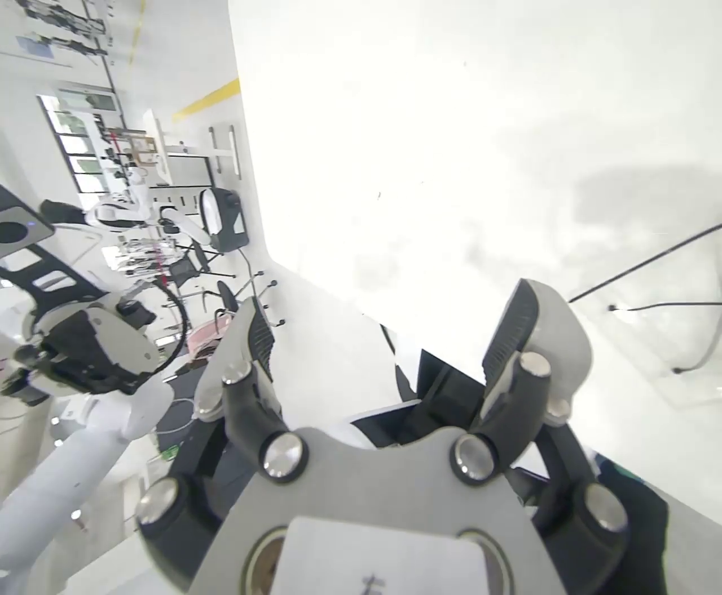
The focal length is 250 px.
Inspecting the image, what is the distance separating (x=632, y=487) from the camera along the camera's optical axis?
0.65 meters

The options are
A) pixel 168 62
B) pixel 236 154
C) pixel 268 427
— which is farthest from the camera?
pixel 168 62

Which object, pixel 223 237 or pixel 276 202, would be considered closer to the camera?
pixel 276 202

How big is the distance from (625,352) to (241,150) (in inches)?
114.13

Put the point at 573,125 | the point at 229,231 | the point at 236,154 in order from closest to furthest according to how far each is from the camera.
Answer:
the point at 573,125, the point at 236,154, the point at 229,231

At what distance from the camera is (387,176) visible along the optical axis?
334 mm

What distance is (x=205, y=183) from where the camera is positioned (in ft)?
10.05

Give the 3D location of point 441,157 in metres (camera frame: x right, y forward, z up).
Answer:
(0.064, 0.272, 0.131)

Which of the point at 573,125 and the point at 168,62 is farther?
the point at 168,62

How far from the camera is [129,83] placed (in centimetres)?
429.8

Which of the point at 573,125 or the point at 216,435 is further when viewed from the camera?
the point at 573,125

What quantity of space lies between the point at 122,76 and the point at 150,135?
12.687 feet

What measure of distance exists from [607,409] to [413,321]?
222mm

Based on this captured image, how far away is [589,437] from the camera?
0.781 feet

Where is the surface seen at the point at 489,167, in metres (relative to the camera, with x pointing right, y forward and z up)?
(0.102, 0.239, 0.106)

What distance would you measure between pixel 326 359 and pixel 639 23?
2323 mm

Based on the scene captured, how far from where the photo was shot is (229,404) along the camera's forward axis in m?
0.07

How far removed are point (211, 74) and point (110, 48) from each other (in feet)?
12.46

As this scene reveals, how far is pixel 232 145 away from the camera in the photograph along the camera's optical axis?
2.41 metres

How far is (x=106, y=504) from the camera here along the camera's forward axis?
3591 mm

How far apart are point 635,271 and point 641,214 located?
4.1cm

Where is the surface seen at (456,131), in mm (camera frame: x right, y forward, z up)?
(74, 252, 148)

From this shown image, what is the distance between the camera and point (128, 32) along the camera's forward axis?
3.87 meters
